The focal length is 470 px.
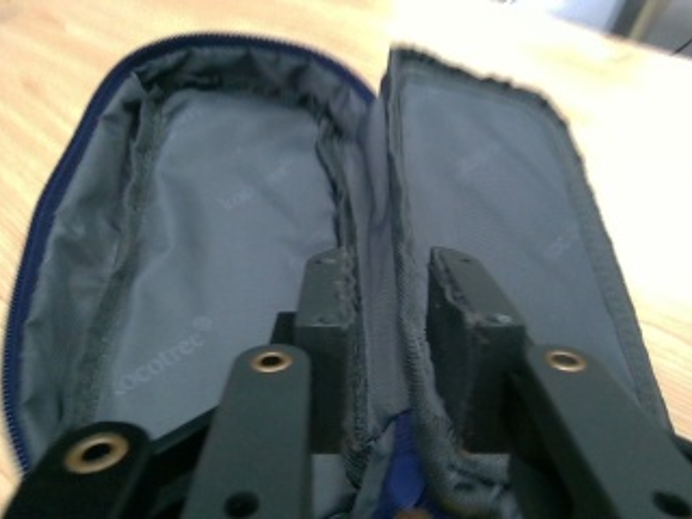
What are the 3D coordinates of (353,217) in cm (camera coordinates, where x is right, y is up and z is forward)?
(0.4, 1.9, 21.4)

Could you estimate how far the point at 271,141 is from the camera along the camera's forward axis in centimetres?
25.1

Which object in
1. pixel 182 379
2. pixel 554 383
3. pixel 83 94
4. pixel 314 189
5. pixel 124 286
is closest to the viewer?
pixel 554 383

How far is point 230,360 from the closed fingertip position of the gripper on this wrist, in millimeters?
94

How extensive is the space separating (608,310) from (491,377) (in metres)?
0.137

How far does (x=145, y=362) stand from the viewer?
0.181 metres

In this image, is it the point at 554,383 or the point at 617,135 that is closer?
the point at 554,383

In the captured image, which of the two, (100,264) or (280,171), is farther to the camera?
(280,171)

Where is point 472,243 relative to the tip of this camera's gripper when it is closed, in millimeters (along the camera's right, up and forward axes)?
(45, 14, 92)

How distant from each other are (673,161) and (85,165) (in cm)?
28.8

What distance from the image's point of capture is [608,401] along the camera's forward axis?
0.061 meters

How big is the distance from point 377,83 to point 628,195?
153 millimetres

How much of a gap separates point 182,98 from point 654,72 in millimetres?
281

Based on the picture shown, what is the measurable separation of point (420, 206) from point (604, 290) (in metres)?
0.084

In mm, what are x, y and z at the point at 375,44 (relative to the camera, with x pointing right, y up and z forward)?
(19, 142, 308)

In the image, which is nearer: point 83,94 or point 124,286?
point 124,286

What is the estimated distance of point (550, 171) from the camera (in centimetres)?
23.0

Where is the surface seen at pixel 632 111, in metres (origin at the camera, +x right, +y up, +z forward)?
(0.161, 0.083, 0.261)

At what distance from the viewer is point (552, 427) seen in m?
0.059

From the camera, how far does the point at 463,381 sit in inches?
3.12

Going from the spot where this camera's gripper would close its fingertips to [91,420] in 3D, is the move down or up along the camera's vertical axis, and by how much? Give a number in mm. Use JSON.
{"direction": "down", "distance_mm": 51}

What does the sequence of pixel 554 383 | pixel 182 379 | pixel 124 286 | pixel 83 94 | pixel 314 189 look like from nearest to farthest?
pixel 554 383
pixel 182 379
pixel 124 286
pixel 314 189
pixel 83 94

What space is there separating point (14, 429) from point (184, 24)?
28.4 cm

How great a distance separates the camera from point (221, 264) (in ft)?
0.688

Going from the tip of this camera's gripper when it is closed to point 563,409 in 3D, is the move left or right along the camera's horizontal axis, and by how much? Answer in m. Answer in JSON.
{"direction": "right", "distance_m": 0.018}

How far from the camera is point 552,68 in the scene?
0.287m

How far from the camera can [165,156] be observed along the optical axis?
24.4cm
